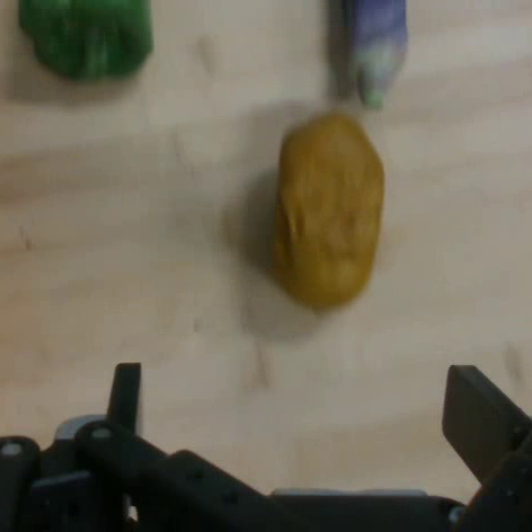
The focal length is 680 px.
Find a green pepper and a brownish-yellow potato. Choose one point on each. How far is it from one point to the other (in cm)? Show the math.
Green pepper: pixel (85, 30), depth ≈ 34.0 cm
Brownish-yellow potato: pixel (328, 210), depth ≈ 30.7 cm
Difference in the image plane ≈ 14.6 cm
Depth difference = 34.0 − 30.7 = 3.3 cm
Total distance = √(difference in the image plane² + depth difference²) = √(14.6² + 3.3²) = 15.0 cm
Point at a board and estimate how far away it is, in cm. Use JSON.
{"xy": [96, 274], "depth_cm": 35.6}
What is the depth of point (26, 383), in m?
0.347
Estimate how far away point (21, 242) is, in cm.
36.0
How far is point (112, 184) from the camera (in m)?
0.365
